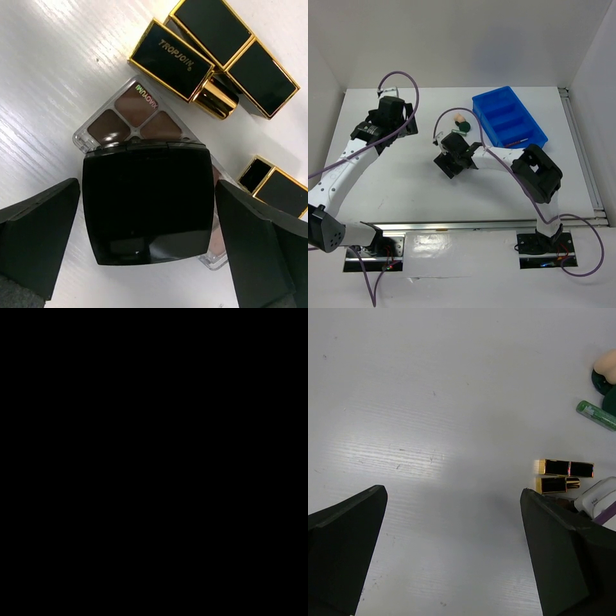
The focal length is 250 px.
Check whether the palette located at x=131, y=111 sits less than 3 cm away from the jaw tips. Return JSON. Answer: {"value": false}
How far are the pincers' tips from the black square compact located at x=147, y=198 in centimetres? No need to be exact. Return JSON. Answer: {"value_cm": 3}
